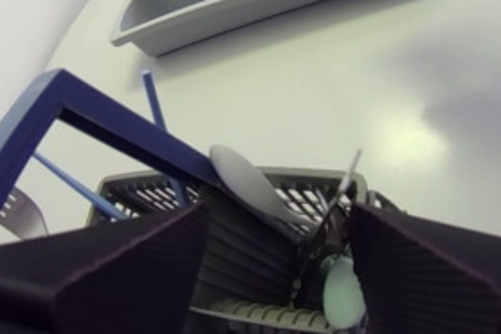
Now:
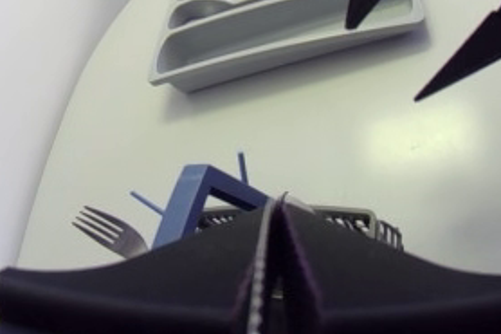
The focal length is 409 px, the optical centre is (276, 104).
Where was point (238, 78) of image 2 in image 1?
[213, 35]
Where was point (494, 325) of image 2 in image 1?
on the gripper
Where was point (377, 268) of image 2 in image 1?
on the gripper
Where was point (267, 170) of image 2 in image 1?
[237, 139]
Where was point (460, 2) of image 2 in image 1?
out of view
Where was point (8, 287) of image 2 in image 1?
on the gripper
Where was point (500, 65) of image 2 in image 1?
out of view
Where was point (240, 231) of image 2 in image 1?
on the gripper
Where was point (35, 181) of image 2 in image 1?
out of view
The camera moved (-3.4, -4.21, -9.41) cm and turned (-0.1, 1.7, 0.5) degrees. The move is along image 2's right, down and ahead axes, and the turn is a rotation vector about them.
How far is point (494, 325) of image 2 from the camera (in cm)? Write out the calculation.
Match in image 1: it moves with the camera, so can't triangulate
Estimated depth ~ 3.8 cm
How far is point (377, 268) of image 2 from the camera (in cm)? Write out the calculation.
Match in image 1: it moves with the camera, so can't triangulate
Estimated depth ~ 5.6 cm
